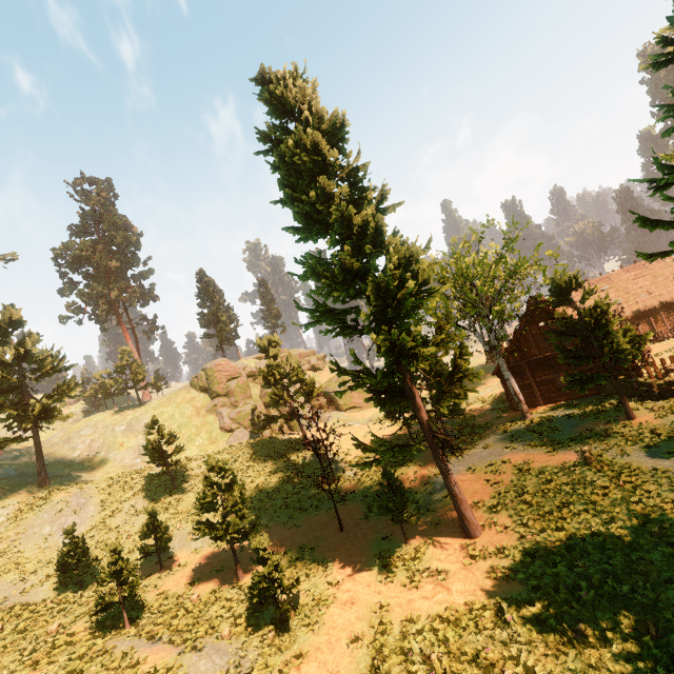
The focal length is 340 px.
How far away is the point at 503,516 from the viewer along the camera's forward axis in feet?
50.9

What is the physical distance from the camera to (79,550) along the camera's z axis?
19359 millimetres

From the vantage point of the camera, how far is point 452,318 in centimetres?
1700

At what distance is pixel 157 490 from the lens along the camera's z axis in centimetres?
2786

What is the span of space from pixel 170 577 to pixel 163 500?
884cm

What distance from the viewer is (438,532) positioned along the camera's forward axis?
1659 centimetres

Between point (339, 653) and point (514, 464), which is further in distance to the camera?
point (514, 464)

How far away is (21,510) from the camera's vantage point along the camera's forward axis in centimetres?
2614

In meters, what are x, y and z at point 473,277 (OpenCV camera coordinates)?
(9.05, -3.95, 22.36)

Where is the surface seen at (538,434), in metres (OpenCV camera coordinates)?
(12.46, 6.02, 20.83)

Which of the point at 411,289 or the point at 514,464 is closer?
the point at 411,289

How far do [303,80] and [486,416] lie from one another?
1069 inches

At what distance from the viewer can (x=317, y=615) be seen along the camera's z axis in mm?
13641

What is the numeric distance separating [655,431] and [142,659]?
23876 millimetres

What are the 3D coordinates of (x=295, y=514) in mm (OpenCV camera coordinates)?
(-2777, 11848, 22500)

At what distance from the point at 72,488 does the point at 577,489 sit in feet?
118

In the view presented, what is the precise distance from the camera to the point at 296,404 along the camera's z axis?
1668 inches

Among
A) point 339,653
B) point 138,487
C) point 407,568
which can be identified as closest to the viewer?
point 339,653

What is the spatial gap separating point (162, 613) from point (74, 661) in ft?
11.3

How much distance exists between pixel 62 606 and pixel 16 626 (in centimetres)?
176

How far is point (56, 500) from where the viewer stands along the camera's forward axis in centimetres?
2616

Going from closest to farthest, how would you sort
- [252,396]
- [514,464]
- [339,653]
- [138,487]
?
[339,653]
[514,464]
[138,487]
[252,396]

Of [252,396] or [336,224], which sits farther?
[252,396]
